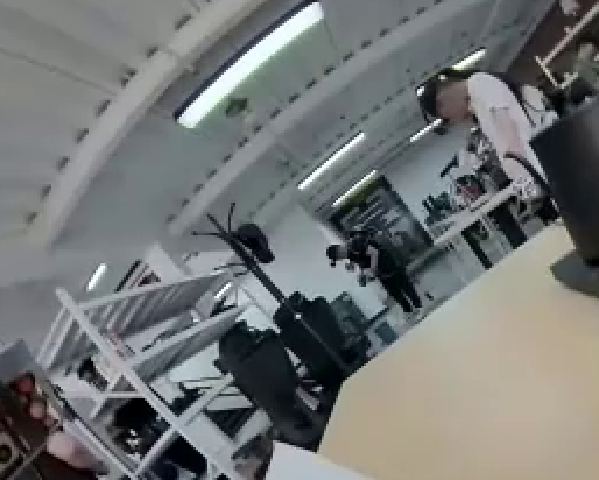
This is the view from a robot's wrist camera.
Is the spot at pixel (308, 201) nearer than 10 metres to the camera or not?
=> yes
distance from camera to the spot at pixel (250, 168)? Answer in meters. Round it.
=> 4.7 metres
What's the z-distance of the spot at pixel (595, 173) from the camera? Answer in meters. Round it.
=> 0.3 metres
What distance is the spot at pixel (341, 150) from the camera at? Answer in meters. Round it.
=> 5.2 metres
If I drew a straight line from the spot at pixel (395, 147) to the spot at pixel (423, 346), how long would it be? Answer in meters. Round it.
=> 5.2 metres
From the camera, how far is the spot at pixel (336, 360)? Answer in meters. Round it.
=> 2.0 metres
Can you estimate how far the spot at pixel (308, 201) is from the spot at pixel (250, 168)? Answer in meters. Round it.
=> 1.3 metres
